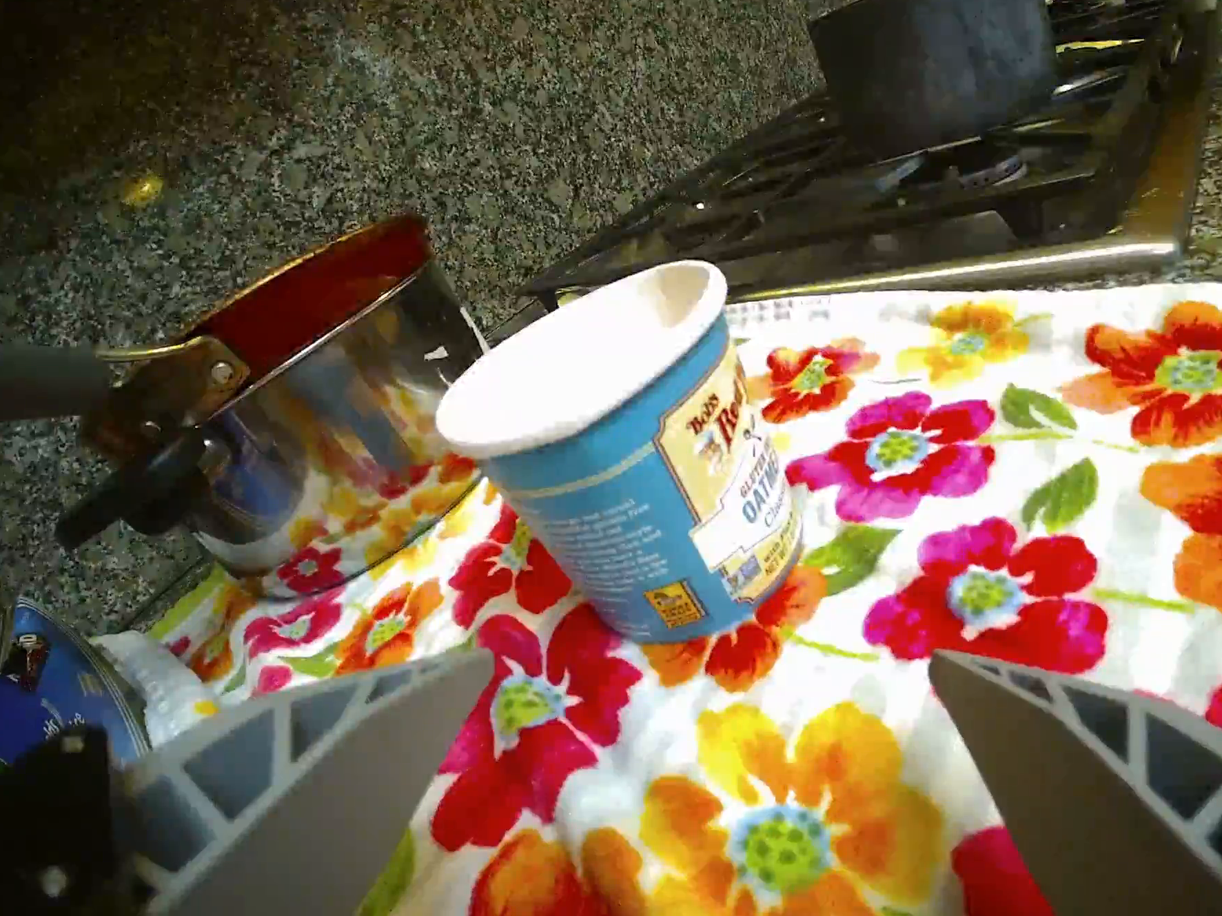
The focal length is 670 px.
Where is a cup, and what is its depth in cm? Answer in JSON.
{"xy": [614, 426], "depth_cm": 14.7}
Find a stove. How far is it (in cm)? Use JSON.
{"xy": [1079, 189], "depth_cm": 27.2}
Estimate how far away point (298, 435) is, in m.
0.27
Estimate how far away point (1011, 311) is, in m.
0.25
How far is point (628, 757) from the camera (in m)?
0.16
